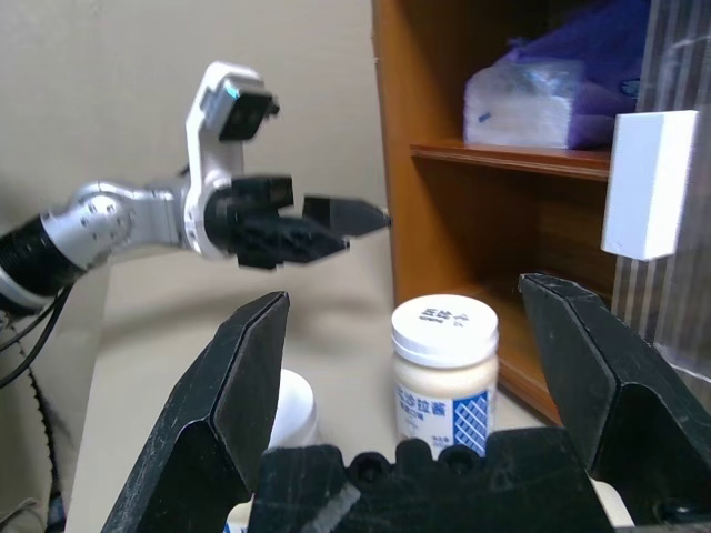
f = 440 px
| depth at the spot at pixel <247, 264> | 32.1cm |
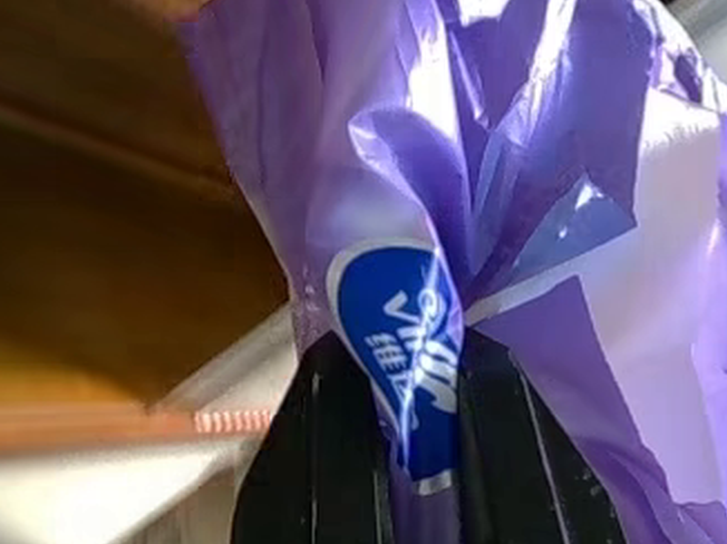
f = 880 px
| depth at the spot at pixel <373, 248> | 8.8cm |
